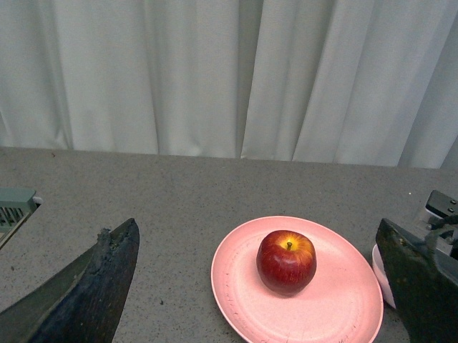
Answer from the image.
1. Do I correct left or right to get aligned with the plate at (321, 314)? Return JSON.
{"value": "right"}
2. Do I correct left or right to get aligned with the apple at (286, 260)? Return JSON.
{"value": "right"}
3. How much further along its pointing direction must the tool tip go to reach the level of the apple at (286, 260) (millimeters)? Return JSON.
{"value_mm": 172}
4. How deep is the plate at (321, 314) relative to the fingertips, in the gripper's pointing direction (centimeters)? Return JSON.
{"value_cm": 15.0}
